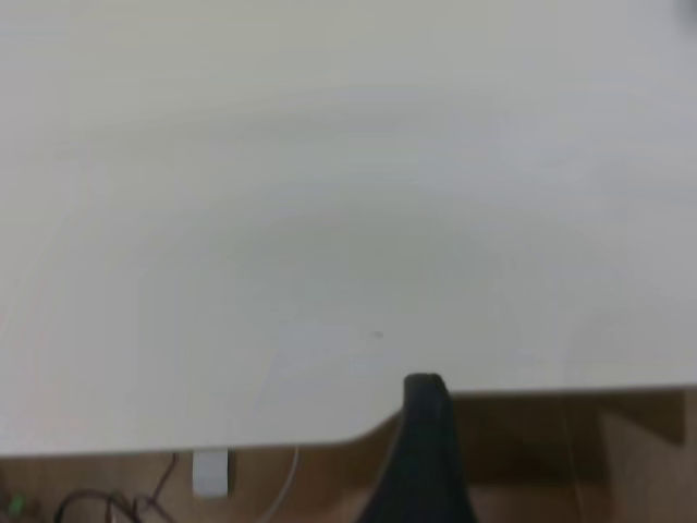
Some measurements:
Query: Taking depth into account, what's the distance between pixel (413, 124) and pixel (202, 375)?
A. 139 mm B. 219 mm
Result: B. 219 mm
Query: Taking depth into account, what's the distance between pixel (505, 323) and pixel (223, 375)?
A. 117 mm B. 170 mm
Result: B. 170 mm
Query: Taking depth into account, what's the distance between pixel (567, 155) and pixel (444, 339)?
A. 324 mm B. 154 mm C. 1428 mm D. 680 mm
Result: B. 154 mm
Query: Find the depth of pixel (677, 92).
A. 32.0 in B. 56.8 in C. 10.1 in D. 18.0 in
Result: D. 18.0 in
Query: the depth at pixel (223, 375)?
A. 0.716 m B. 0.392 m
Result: B. 0.392 m
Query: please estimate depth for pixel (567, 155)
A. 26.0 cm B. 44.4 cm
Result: B. 44.4 cm
